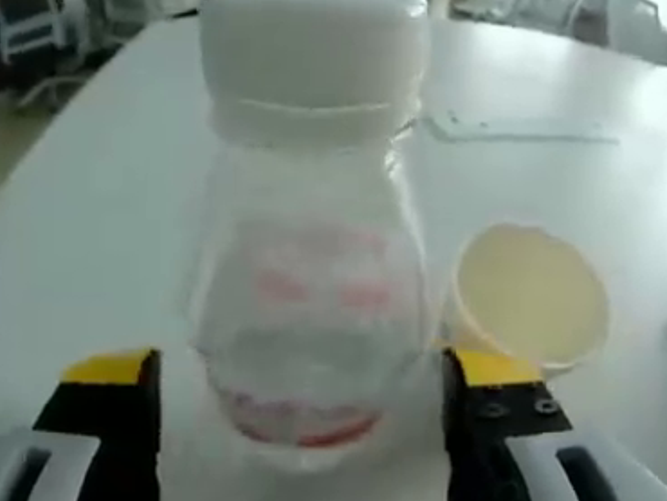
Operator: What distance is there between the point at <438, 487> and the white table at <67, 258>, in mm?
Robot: ~268 millimeters
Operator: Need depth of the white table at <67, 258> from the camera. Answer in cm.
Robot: It's roughly 22.4 centimeters from the lens.
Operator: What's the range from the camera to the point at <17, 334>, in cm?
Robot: The point at <17, 334> sits about 17.5 centimeters away.
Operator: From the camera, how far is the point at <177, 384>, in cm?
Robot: I'd estimate 17.8 centimeters.
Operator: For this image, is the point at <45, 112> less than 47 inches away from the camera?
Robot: no
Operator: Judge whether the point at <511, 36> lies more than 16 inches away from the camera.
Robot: yes
